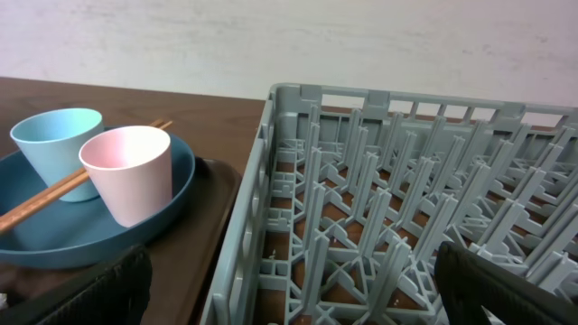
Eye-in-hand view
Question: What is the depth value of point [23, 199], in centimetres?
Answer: 30.4 cm.

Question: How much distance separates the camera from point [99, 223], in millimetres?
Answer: 297 mm.

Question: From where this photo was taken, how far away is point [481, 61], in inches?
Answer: 21.0 in.

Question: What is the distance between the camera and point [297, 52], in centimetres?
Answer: 55.1 cm.

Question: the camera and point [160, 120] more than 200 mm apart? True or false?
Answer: True.

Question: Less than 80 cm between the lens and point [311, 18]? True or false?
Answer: True.

